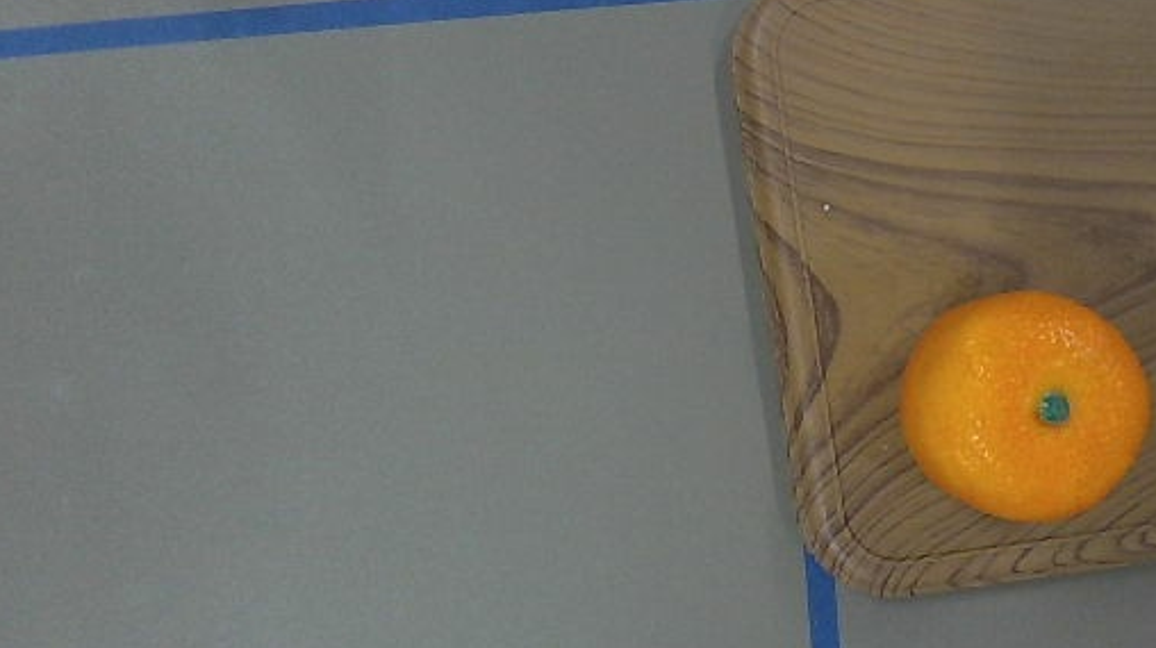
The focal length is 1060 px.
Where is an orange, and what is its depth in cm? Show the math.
Position in the image: (1029, 408)
Edge pixels: (916, 350), (1136, 460)
Apparent span = sqrt((1136 - 916)**2 + (460 - 350)**2) = 246 px
Physical span ~ 7.1 cm
Depth = focal length * physical span / apparent span = 1060 * 7.1 / 246 = 30.6 cm
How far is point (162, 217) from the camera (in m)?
0.374
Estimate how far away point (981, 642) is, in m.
0.367
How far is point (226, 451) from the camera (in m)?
0.374
